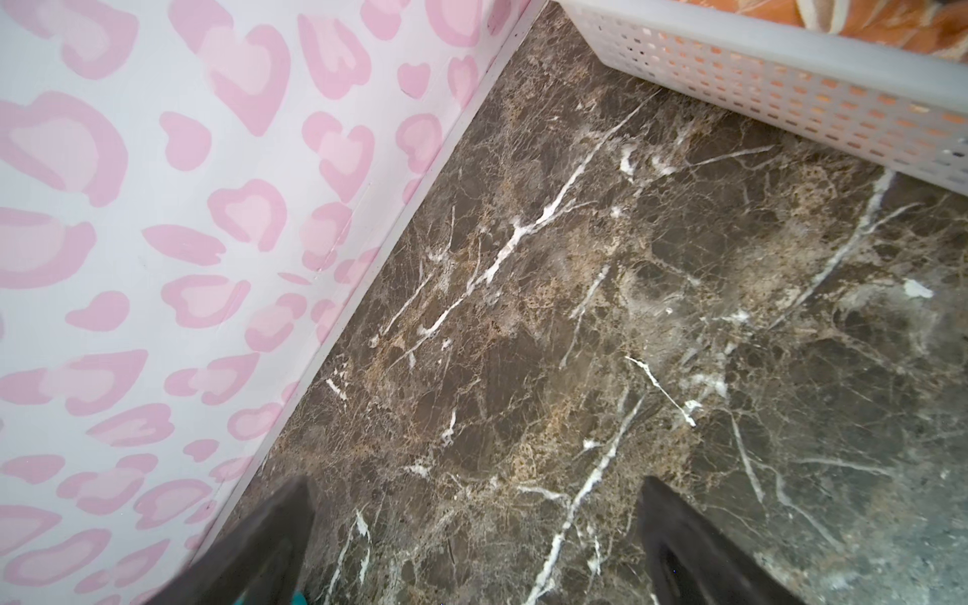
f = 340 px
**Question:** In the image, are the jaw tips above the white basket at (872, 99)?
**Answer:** no

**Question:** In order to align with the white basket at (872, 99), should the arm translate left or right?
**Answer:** right

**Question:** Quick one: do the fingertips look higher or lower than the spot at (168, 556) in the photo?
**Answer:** higher

